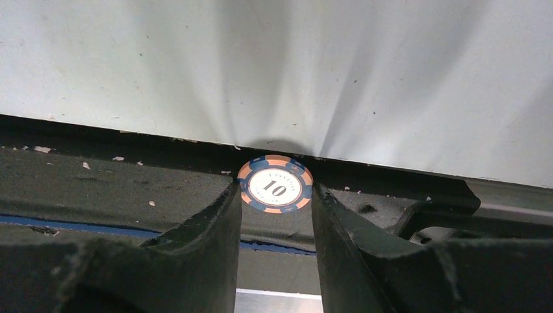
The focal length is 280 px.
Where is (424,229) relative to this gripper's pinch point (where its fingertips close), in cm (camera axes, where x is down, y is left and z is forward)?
(2.5, -8.7, 1.6)

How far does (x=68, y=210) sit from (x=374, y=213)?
182 mm

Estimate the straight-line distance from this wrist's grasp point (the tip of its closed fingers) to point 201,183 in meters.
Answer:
0.041

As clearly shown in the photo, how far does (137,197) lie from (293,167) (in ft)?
0.300

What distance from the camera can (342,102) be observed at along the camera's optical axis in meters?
0.120

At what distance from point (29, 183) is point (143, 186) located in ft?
0.210

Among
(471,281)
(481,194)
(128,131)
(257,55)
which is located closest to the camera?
(471,281)

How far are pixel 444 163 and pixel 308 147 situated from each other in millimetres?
70

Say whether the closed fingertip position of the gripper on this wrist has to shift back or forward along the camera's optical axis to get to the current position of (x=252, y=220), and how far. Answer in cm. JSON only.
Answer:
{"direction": "forward", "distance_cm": 2.0}

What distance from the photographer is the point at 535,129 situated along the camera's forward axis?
0.127 m

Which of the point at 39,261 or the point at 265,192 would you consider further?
the point at 265,192

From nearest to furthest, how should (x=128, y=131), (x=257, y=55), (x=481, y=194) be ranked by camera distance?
(x=257, y=55), (x=128, y=131), (x=481, y=194)

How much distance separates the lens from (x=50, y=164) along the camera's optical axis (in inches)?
5.66

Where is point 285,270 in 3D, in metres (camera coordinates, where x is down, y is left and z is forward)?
(0.082, -0.005, 0.202)

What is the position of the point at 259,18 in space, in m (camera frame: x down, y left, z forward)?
(-0.050, 0.007, 0.100)

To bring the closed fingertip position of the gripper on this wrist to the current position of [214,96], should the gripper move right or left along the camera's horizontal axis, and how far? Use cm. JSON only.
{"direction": "left", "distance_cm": 2.7}

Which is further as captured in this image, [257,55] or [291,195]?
[291,195]

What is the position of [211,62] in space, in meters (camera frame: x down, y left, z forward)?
(-0.038, 0.026, 0.110)

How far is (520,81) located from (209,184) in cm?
14.8

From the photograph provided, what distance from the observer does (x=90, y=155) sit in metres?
0.140

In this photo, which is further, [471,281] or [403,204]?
[403,204]

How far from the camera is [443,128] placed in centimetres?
12.8

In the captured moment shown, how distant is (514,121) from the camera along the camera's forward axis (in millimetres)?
125

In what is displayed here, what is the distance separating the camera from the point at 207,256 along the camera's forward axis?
6.7 cm

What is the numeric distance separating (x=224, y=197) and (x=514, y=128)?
0.135 m

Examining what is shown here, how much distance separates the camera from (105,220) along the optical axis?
0.565ft

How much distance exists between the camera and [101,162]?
0.142 metres
